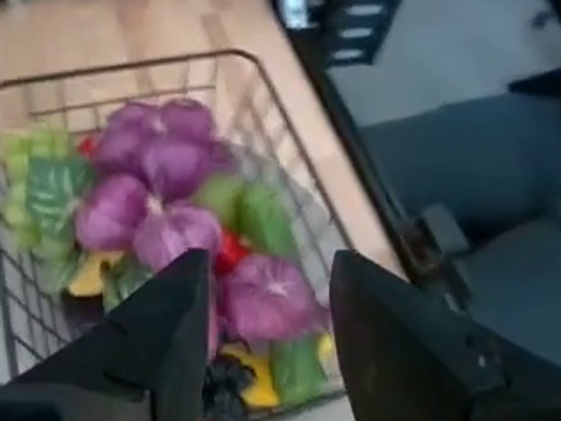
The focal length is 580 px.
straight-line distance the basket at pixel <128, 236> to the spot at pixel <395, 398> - 28.4 cm.
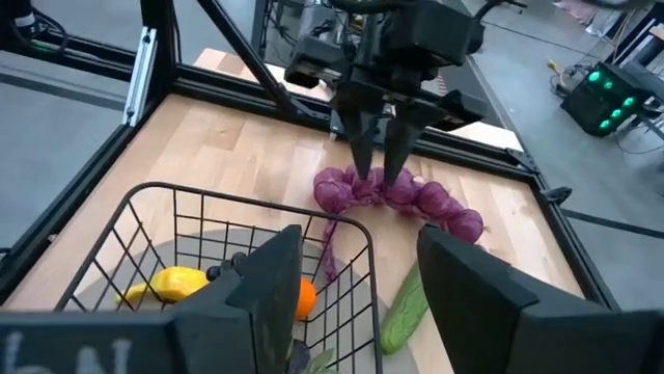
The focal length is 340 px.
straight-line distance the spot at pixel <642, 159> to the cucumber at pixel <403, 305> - 374.8 cm.
